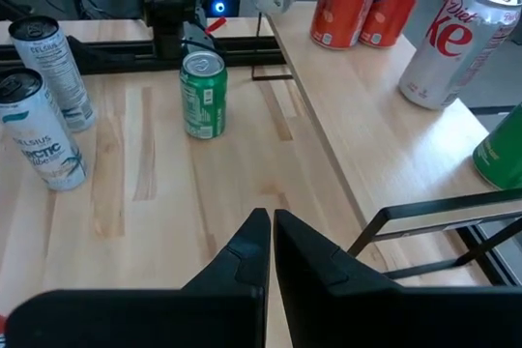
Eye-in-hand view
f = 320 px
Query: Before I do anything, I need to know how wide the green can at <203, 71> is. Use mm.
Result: 59 millimetres
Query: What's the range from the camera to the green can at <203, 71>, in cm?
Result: 40.7 centimetres
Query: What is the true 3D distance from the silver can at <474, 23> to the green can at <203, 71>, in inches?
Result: 11.5 inches
